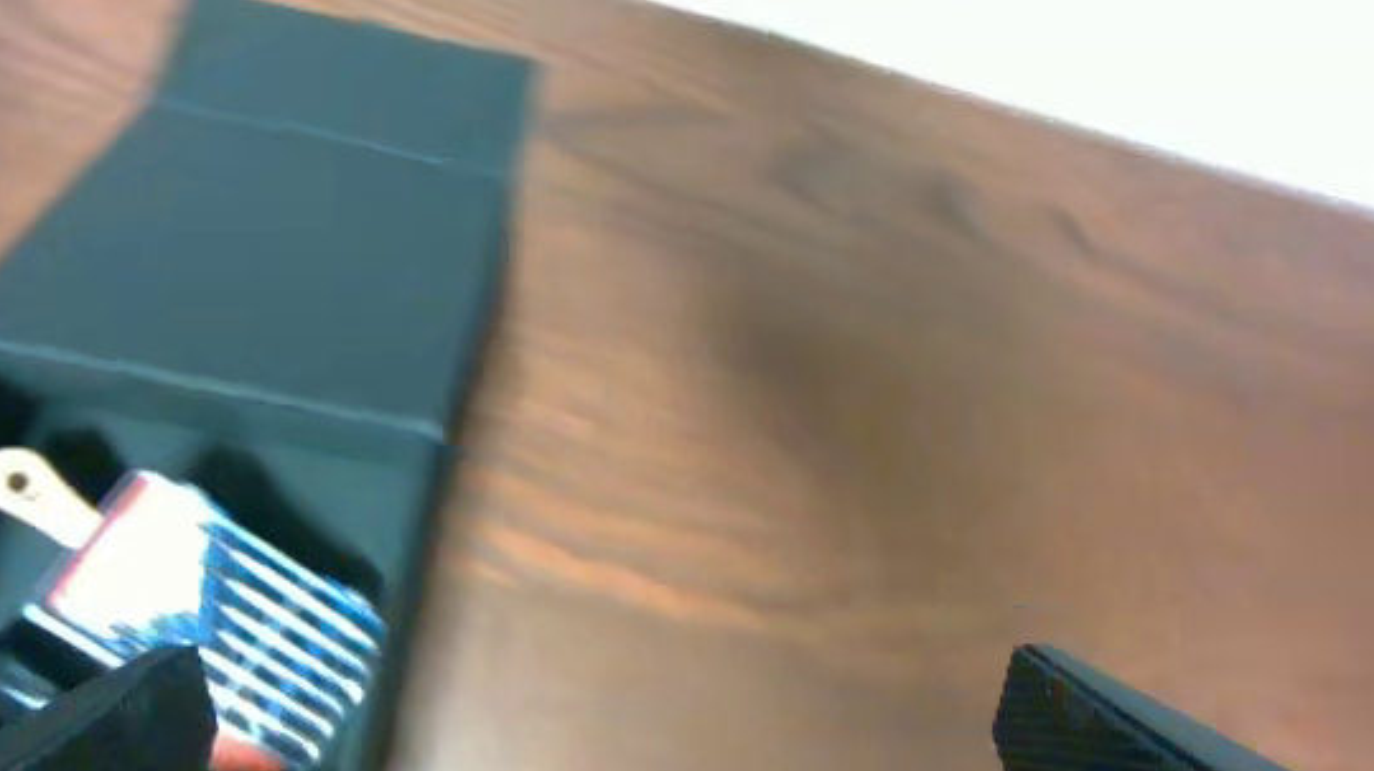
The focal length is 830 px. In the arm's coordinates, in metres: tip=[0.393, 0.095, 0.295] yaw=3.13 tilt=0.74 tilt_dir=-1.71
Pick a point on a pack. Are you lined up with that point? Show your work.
Pack: pixel (227, 604)
Where the gripper would land if lowered vertically: (522, 680)
Offset right in the image ≈ -0.127 m
Offset up in the image ≈ 0.031 m
Image right, in the arm's axes = (cos(yaw), sin(yaw)) = (cos(3.13), sin(3.13)) = (-1.000, 0.012)
Image up, in the arm's axes = (-sin(yaw), cos(yaw)) = (-0.012, -1.000)
Move = offset right × image right + offset up × image up = -0.127 × (-1.000, 0.012) + 0.031 × (-0.012, -1.000) = (0.127, -0.033) m
New position = tip + move = (0.393, 0.095) + (0.127, -0.033) = (0.520, 0.062) m
Length of the move = √(0.127² + (-0.033)²) = 0.131 m
Lined up (within 0.02 m)? 0.131 ≥ 0.02, so no
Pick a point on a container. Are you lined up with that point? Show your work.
Container: pixel (304, 263)
Where the gripper would land if lowered vertically: (522, 680)
Offset right in the image ≈ -0.108 m
Offset up in the image ≈ 0.183 m
Image right, in the arm's axes = (cos(yaw), sin(yaw)) = (cos(3.13), sin(3.13)) = (-1.000, 0.012)
Image up, in the arm's axes = (-sin(yaw), cos(yaw)) = (-0.012, -1.000)
Move = offset right × image right + offset up × image up = -0.108 × (-1.000, 0.012) + 0.183 × (-0.012, -1.000) = (0.106, -0.184) m
New position = tip + move = (0.393, 0.095) + (0.106, -0.184) = (0.499, -0.089) m
Length of the move = √(0.106² + (-0.184)²) = 0.212 m
Lined up (within 0.02 m)? 0.212 ≥ 0.02, so no
